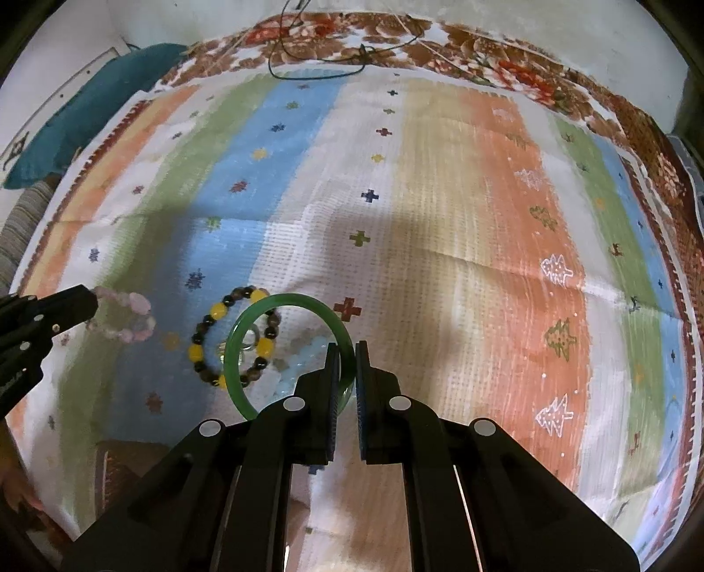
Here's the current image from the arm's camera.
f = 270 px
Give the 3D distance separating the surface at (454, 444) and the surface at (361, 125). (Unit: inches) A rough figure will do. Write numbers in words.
Thirteen inches
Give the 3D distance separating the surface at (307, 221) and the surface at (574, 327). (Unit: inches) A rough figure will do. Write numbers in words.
Ten inches
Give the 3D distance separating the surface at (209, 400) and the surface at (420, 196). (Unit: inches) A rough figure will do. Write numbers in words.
Ten inches
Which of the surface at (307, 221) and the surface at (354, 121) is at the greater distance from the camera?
The surface at (354, 121)
